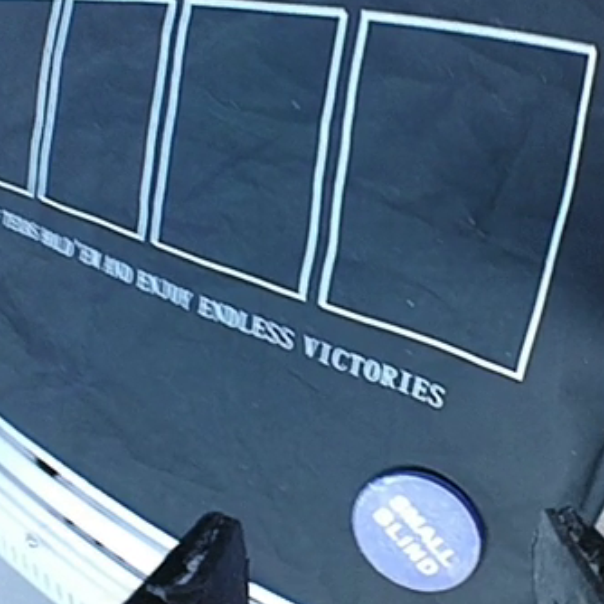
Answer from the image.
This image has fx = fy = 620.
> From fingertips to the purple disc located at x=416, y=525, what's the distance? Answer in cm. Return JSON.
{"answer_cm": 10.9}
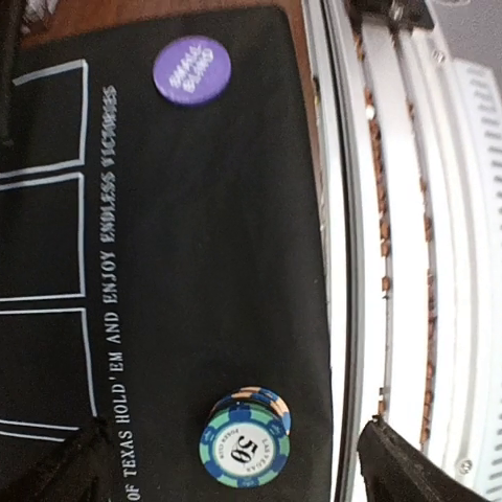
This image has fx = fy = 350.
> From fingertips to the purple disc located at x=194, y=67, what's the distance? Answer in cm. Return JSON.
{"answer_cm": 19.5}
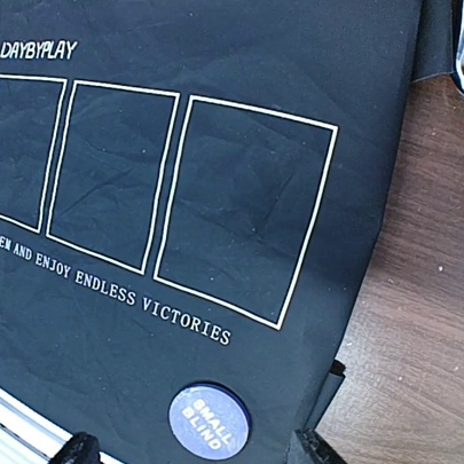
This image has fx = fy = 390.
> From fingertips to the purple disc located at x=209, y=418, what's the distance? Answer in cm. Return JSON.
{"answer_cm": 11.5}
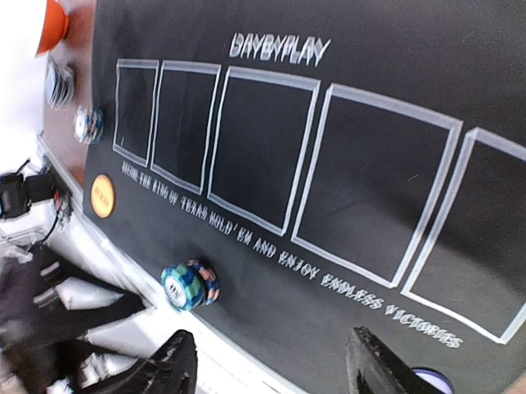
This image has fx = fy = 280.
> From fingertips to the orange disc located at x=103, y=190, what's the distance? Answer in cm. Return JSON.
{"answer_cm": 30.4}
